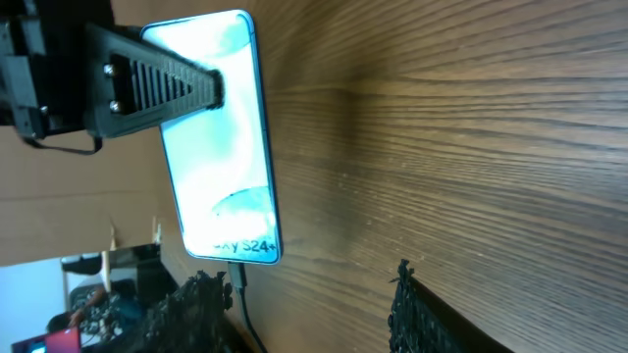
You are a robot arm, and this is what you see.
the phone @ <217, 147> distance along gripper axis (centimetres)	11.4
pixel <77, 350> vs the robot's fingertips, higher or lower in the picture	lower
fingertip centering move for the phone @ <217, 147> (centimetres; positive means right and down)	(-5.9, -0.5)
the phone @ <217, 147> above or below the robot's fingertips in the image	above
